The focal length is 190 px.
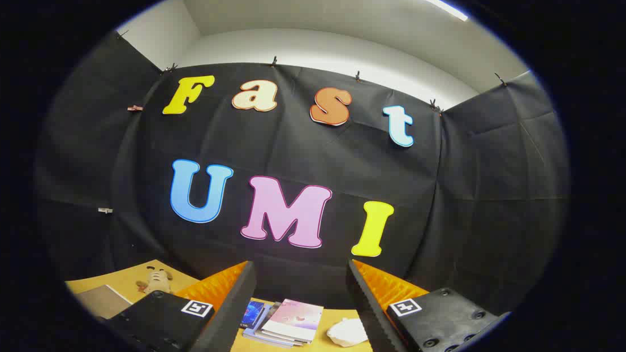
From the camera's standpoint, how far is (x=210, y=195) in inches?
28.81

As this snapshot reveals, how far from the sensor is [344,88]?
0.872 meters

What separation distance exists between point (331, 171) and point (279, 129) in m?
0.316

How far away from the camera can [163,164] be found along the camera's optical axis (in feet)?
2.412

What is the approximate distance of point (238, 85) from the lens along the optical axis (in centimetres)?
83.4

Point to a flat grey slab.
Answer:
(102, 300)

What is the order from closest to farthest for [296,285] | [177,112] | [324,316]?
[324,316] < [296,285] < [177,112]

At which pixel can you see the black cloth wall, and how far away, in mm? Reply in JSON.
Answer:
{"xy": [288, 146], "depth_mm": 789}

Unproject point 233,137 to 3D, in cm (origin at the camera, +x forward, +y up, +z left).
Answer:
(78.2, 20.9, 36.2)

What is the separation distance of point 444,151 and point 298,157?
0.802m

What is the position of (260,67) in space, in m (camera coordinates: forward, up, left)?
(0.862, 0.719, 0.288)

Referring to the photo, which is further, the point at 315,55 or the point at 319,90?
the point at 315,55

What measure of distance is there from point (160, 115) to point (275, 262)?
114.6 centimetres

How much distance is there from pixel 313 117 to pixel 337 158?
24.4 centimetres

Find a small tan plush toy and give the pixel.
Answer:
(154, 281)

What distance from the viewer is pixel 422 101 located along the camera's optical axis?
3.001 ft

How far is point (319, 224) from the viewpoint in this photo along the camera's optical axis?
0.744 metres

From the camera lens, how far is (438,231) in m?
0.734

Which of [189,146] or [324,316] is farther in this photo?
[189,146]

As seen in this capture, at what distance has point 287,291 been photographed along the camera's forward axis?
26.73 inches
